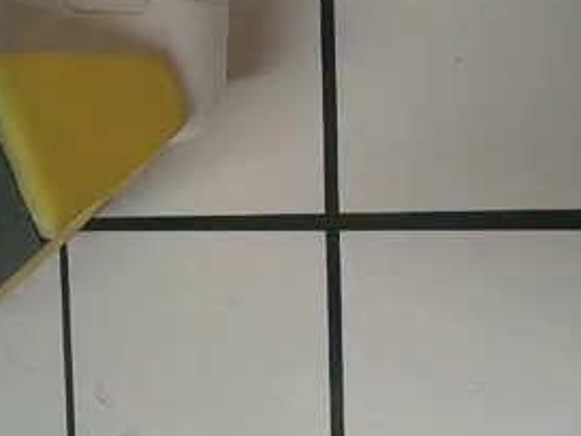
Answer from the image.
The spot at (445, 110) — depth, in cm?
17.5cm or so.

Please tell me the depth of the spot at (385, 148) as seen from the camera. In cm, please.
I'd estimate 18.4cm.

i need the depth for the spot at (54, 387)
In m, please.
The camera is 0.261m from the spot at (54, 387).

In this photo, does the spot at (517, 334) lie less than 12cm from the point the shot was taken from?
No

